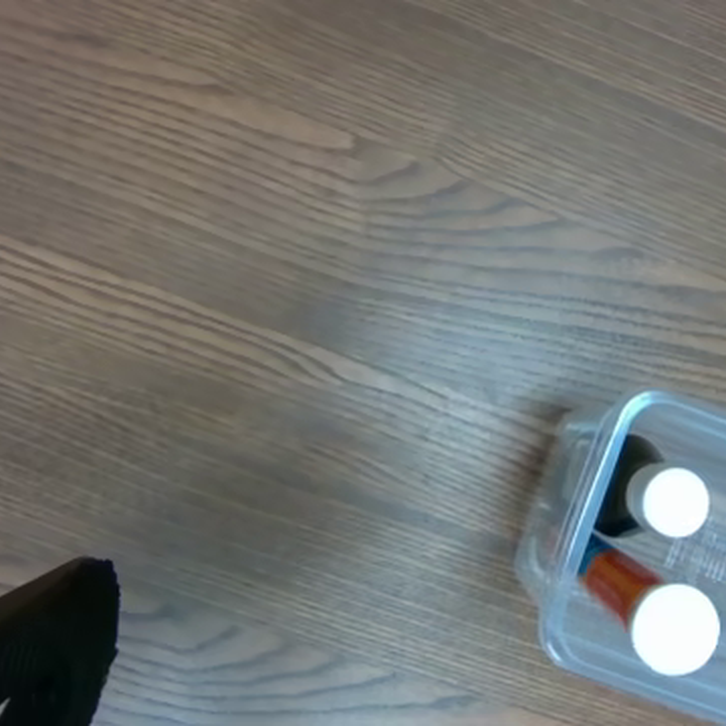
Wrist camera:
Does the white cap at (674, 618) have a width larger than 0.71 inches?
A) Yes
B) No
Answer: A
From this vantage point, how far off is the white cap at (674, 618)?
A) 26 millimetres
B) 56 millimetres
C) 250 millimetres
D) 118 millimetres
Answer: C
